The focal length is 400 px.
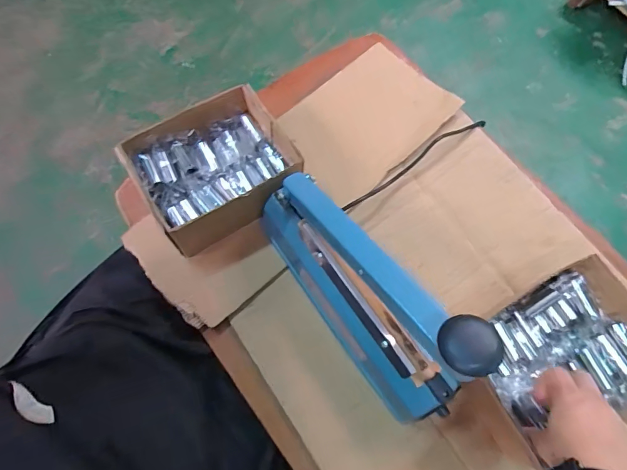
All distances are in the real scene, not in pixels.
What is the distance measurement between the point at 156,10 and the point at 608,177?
1.64 metres

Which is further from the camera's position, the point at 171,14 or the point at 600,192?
the point at 171,14

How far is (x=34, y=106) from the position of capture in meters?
1.31

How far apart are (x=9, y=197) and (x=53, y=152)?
18.8cm

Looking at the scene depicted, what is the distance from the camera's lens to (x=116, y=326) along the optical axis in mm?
480

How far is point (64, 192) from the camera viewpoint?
120.2 cm

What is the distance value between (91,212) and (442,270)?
1.05 metres

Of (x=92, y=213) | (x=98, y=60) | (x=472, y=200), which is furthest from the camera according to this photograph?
(x=98, y=60)

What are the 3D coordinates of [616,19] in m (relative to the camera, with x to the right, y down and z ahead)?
(1.070, -0.763, 1.408)

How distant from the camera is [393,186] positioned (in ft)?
1.90

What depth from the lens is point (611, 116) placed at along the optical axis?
1348 mm

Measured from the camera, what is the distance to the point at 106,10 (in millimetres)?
1461

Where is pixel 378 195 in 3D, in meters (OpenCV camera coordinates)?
(0.093, -0.056, 0.569)

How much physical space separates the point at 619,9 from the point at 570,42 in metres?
0.16

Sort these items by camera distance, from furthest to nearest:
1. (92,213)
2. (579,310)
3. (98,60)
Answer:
(98,60), (92,213), (579,310)

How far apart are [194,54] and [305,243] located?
118.4cm

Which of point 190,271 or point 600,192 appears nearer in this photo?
point 190,271

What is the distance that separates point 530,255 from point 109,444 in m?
0.52

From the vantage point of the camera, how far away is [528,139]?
50.41 inches

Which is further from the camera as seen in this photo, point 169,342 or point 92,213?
point 92,213

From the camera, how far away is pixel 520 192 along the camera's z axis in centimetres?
57.6

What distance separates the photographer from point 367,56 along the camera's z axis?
2.137ft

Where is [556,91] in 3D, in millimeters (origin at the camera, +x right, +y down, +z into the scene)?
(839, -496, 1373)
